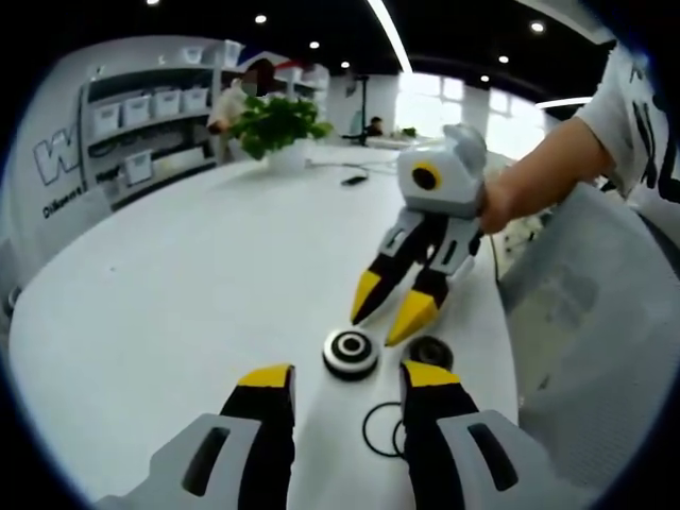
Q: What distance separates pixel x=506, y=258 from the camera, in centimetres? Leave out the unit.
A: 165.9
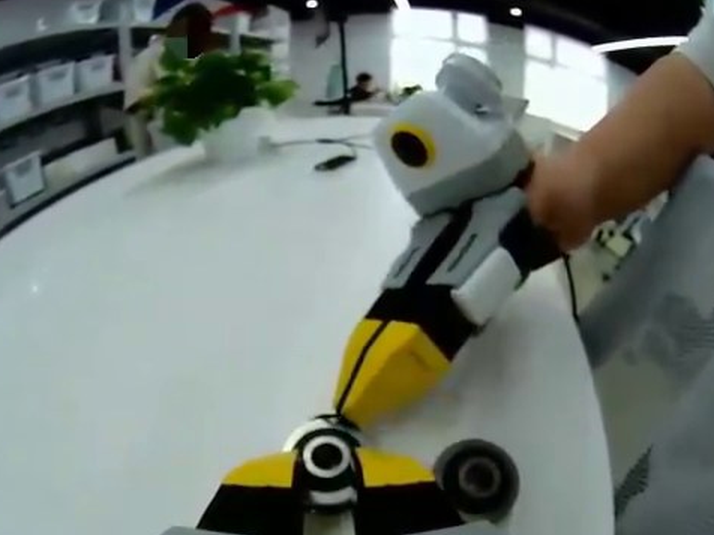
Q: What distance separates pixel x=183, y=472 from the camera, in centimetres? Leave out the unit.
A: 11.4
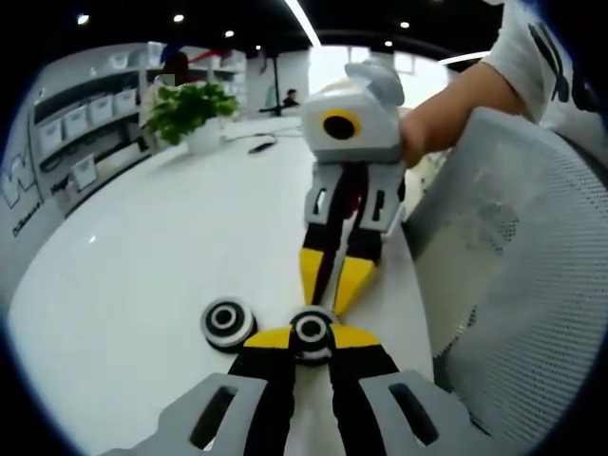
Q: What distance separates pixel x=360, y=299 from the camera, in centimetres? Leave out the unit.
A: 16.2
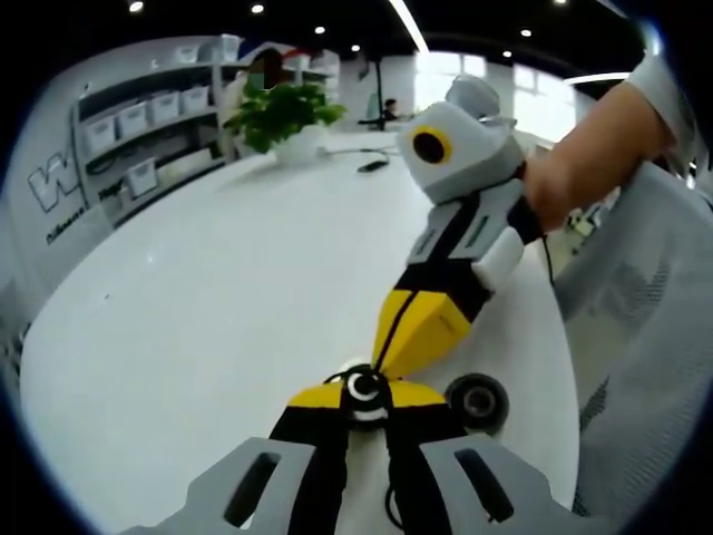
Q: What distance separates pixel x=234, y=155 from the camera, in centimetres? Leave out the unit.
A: 186.2
